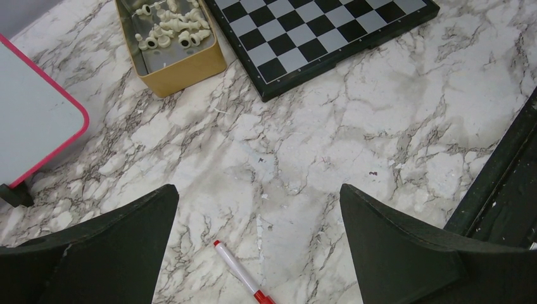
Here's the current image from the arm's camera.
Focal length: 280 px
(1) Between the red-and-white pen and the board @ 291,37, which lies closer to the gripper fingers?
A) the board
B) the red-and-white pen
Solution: B)
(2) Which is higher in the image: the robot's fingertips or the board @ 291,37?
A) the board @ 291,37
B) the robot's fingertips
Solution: A)
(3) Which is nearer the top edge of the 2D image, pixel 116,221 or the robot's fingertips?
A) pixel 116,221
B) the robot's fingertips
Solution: B)
